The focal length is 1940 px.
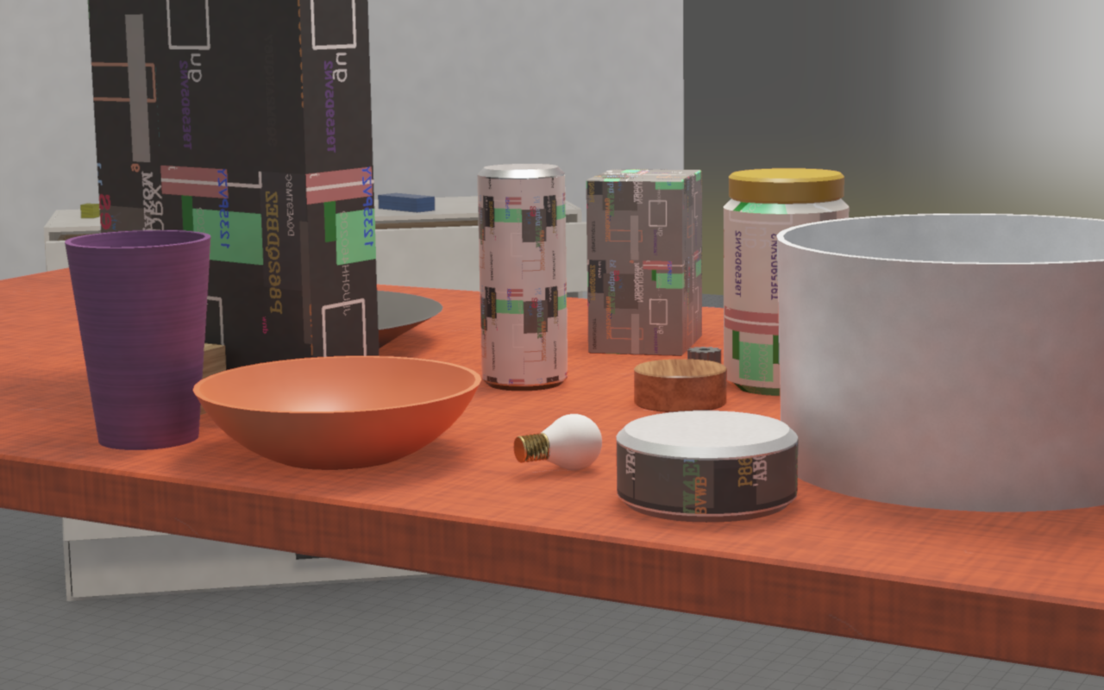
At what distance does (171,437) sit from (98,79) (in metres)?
0.26

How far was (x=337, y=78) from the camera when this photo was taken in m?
1.09

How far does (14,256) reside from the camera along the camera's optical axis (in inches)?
159.40

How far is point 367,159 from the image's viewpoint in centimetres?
111.6

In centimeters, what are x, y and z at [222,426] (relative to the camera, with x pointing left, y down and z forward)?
(16.7, 4.1, 97.9)

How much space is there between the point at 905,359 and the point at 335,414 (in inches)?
10.76

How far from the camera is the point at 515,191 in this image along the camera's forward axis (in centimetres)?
114.9

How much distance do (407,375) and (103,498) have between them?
179mm

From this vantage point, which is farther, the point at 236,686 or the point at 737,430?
the point at 236,686

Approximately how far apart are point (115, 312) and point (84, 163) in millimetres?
3284

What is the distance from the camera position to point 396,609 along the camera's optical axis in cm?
294.4

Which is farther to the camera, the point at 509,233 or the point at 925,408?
the point at 509,233

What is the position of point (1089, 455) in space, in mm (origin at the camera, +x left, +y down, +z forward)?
(-246, 51, 887)

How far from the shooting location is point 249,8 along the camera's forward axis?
3.559 ft

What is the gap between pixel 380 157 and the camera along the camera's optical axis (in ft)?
16.37

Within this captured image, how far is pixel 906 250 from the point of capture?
1.06 meters

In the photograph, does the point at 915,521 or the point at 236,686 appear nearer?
the point at 915,521
